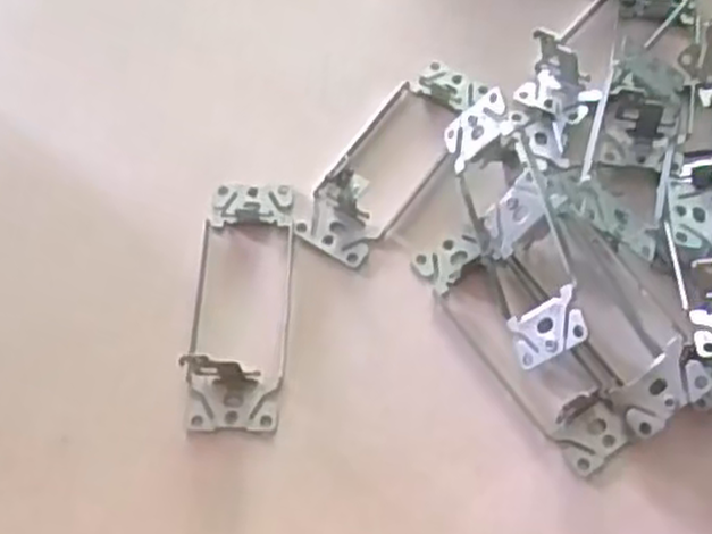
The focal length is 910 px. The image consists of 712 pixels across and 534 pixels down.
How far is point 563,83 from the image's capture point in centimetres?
39.1

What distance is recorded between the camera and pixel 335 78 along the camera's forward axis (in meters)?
0.41

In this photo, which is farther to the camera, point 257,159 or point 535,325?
point 257,159

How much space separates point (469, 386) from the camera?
0.34 metres

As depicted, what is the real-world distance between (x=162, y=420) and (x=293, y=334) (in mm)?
58

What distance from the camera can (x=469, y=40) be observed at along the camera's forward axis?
41.3cm

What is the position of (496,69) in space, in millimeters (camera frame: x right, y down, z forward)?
(63, -88, 403)

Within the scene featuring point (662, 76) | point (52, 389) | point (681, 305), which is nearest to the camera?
point (681, 305)

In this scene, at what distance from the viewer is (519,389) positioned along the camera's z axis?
13.13 inches

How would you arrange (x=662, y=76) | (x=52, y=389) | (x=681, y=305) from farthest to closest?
(x=662, y=76)
(x=52, y=389)
(x=681, y=305)

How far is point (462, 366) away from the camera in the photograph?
0.34 metres

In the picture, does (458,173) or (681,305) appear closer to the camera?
(681,305)

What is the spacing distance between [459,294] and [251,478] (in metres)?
0.10

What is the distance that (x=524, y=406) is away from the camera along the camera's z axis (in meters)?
0.33

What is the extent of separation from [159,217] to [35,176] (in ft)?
0.20

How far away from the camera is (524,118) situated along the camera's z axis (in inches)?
15.34

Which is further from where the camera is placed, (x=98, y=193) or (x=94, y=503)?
(x=98, y=193)

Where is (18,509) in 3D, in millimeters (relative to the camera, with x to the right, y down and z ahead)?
(-120, 87, 326)

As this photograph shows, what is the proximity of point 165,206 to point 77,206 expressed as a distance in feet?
0.12

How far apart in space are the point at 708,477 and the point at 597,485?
3.8 centimetres

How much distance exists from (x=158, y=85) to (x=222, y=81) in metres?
0.03

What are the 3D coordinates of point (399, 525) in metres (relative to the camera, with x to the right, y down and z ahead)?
(0.015, 0.090, 0.316)

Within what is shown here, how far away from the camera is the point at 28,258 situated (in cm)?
37.0
